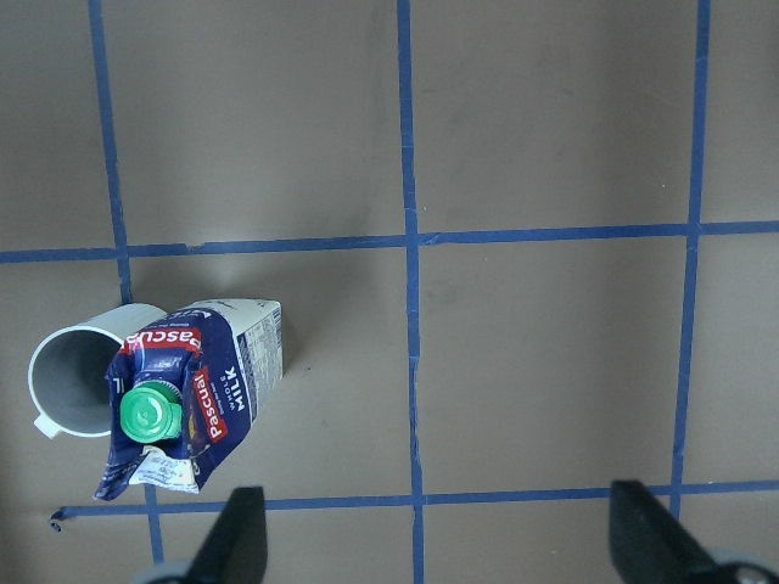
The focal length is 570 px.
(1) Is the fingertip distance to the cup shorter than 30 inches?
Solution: Yes
